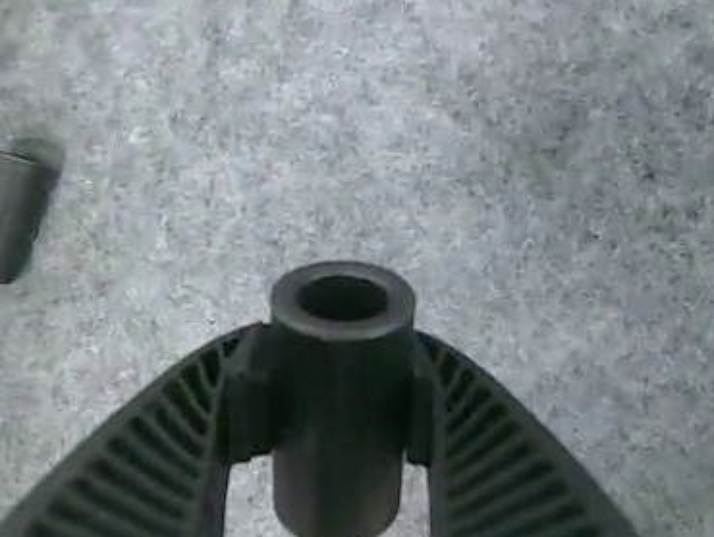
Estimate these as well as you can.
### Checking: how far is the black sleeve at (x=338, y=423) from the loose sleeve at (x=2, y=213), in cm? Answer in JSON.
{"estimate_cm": 15.2}

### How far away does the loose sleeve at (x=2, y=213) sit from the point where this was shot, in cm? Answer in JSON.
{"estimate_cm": 23.6}

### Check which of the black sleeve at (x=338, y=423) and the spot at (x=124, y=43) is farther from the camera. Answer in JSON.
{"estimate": "spot at (x=124, y=43)"}

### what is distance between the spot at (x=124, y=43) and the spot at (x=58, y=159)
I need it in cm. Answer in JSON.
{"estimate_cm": 3.8}

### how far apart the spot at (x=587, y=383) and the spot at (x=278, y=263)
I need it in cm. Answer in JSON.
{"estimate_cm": 8.2}

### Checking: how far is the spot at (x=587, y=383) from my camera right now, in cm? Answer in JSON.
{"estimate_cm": 20.4}

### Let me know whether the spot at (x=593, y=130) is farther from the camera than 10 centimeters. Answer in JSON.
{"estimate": true}

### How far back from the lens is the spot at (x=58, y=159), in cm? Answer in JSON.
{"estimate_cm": 24.8}

